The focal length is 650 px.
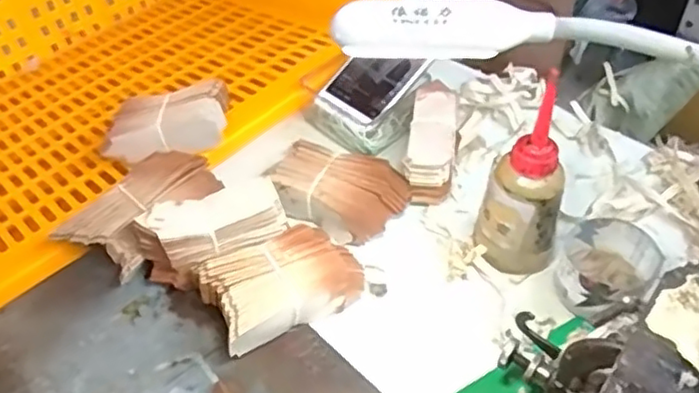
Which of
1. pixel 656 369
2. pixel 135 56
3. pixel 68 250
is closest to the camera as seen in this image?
pixel 656 369

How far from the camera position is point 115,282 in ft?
1.798

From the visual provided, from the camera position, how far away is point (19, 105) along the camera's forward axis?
2.480ft

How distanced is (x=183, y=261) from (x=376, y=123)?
223 millimetres

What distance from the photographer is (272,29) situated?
78.5cm

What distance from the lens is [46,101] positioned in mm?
750

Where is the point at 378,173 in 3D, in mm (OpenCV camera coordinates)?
(25, -20, 571)

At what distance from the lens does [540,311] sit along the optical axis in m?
0.512

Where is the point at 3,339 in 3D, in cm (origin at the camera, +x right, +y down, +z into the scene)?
(-27.6, 11.4, 51.5)

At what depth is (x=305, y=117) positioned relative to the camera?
68.2 cm

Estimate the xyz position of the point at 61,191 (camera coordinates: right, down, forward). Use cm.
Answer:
(-27.4, -0.5, 61.3)

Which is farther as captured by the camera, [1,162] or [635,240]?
[1,162]

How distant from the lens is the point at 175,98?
0.610 metres

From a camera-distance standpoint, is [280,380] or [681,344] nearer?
[681,344]

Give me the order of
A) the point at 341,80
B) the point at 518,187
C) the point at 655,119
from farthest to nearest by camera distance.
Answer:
the point at 655,119
the point at 341,80
the point at 518,187

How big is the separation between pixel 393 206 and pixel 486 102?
0.175 metres

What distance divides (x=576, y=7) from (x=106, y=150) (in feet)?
4.375

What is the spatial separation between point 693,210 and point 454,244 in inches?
8.32

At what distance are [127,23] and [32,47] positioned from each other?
125 millimetres

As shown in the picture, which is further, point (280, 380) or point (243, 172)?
point (243, 172)

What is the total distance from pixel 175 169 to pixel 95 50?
0.373 m

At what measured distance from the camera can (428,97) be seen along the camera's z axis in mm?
605

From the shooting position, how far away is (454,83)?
2.267 feet
